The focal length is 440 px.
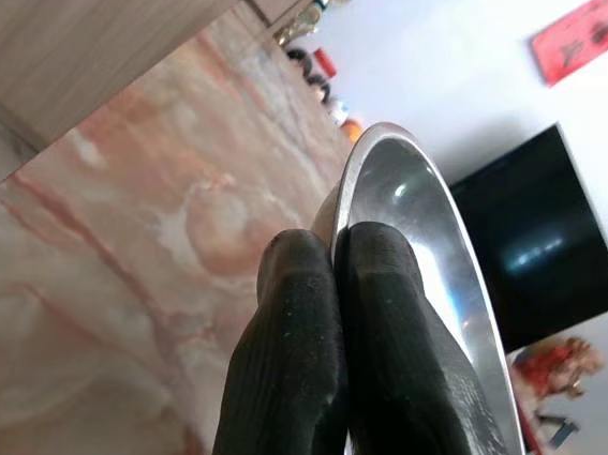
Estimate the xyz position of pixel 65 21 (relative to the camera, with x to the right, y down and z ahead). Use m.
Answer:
(-0.489, -0.423, 0.881)

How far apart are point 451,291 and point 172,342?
149 millimetres

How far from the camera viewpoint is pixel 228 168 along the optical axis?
35.6 centimetres

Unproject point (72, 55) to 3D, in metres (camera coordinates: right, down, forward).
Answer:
(-0.495, -0.369, 0.917)

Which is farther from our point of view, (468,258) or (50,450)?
(468,258)

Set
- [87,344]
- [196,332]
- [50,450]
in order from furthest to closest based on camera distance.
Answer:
[196,332] > [87,344] > [50,450]

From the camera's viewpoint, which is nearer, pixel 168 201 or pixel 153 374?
pixel 153 374

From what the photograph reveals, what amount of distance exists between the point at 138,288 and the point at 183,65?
0.247 metres

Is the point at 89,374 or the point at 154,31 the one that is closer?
the point at 89,374

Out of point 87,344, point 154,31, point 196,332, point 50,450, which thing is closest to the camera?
point 50,450

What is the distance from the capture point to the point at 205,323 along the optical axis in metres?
0.238

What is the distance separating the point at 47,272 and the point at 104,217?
47 millimetres

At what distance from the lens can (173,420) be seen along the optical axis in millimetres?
189

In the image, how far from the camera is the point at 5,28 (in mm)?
886

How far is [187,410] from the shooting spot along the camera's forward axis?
0.197 meters

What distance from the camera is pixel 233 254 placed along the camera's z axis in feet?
0.973

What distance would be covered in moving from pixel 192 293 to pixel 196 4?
0.813m

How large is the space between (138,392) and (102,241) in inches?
2.91

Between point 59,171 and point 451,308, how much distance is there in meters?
0.214

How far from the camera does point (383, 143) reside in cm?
15.6

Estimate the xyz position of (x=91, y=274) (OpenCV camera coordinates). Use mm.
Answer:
(-96, 22, 193)

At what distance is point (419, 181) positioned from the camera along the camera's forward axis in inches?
7.93

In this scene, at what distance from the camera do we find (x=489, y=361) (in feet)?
0.754
